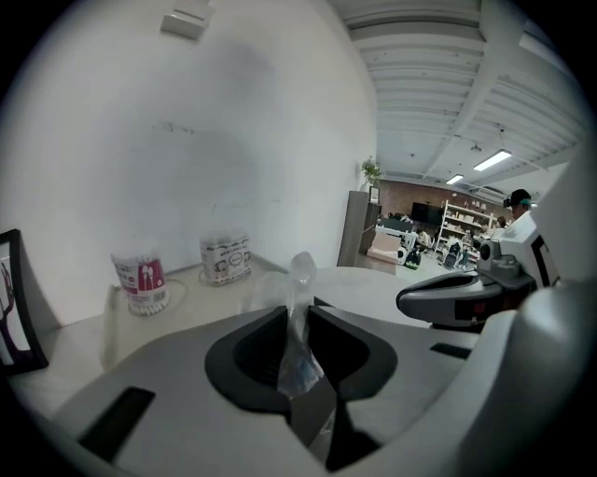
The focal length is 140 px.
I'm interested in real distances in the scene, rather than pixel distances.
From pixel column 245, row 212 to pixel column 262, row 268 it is 17 centimeters.
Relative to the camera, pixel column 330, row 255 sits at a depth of 86 centimeters.
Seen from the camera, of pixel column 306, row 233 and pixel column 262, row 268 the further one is pixel column 306, row 233.
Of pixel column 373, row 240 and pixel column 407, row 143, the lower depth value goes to pixel column 373, row 240.
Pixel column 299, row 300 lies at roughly 10 centimeters from the camera.
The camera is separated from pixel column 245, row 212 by 33 centimeters.
